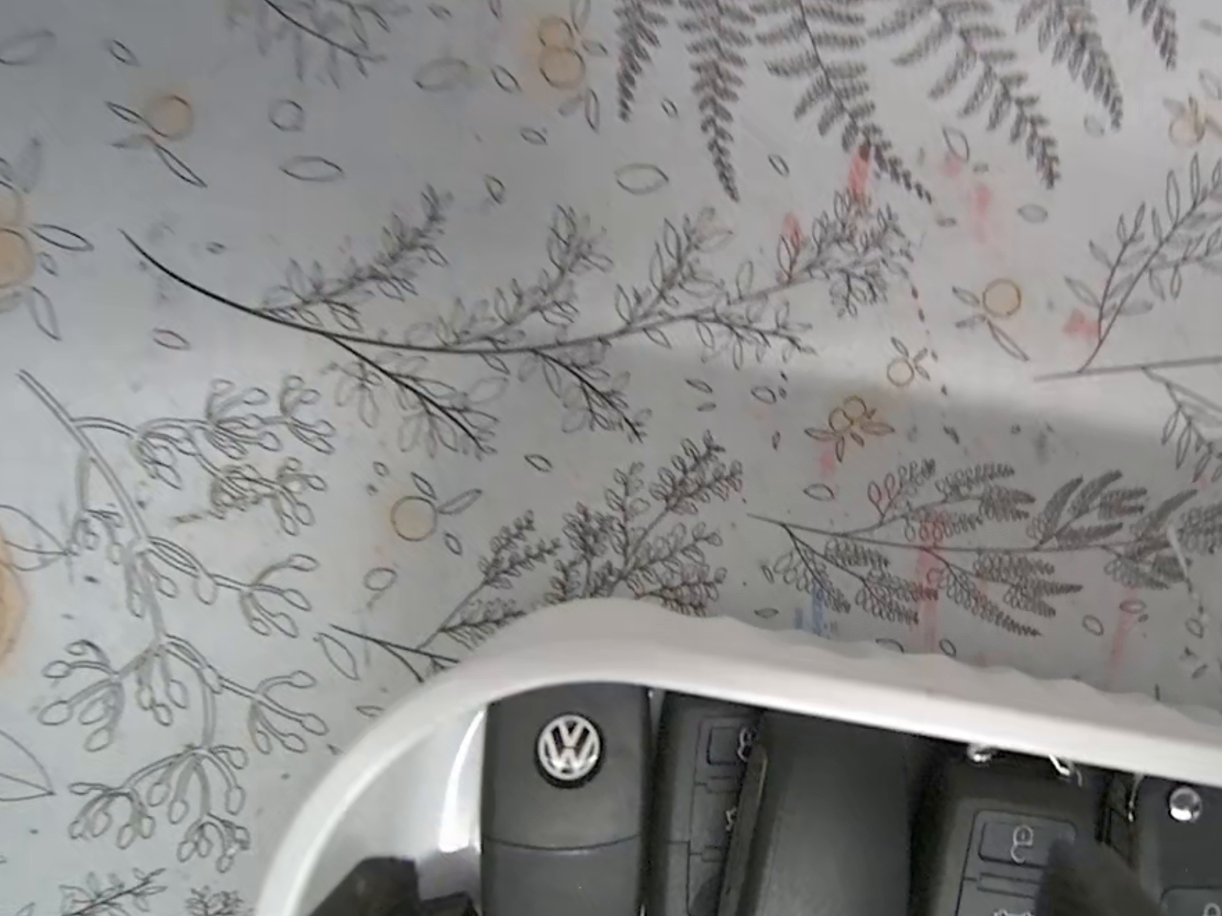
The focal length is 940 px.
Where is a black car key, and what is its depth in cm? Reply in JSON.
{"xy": [567, 733], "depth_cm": 18.4}
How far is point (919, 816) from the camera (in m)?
0.19
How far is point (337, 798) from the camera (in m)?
0.13
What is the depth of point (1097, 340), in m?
0.21
